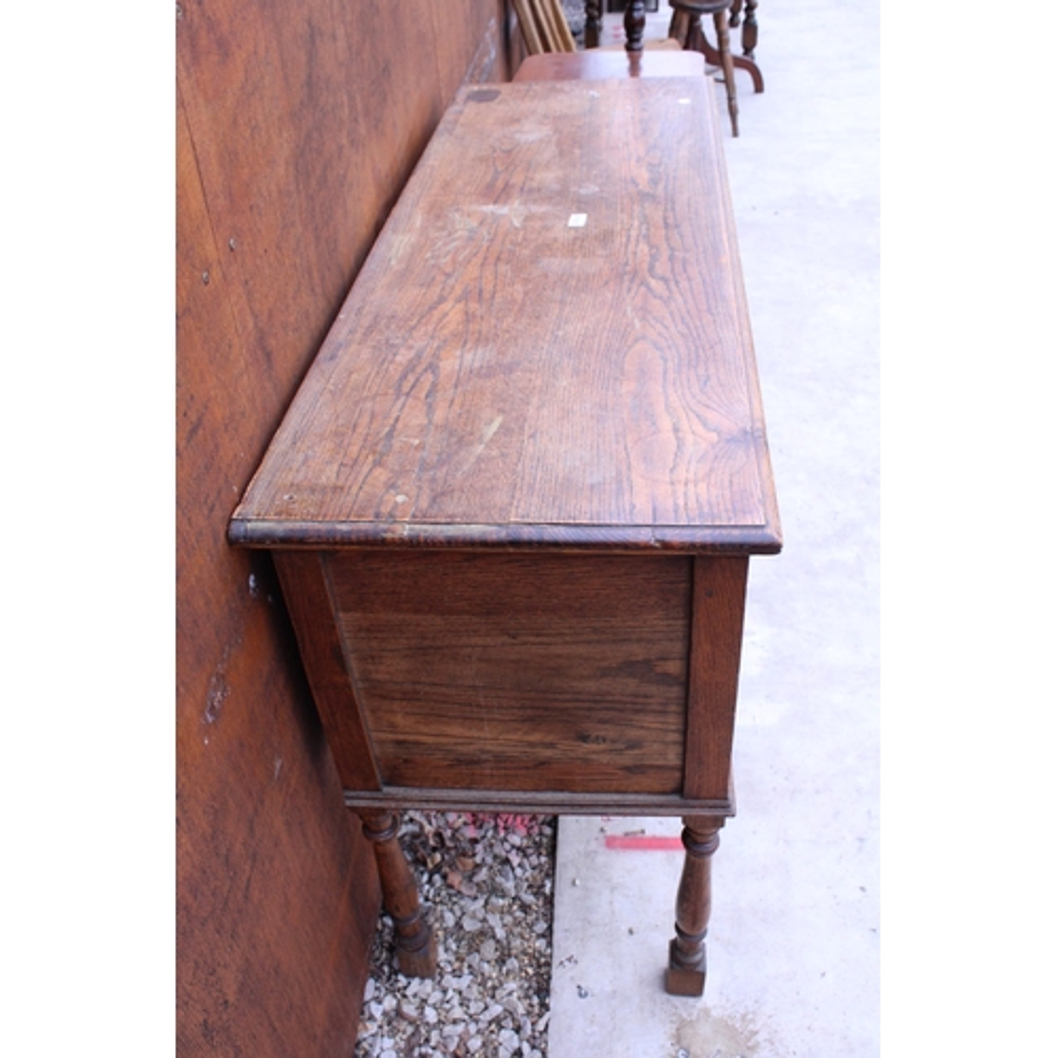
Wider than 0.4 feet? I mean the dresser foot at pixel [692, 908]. no
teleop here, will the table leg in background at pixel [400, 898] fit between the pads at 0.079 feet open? no
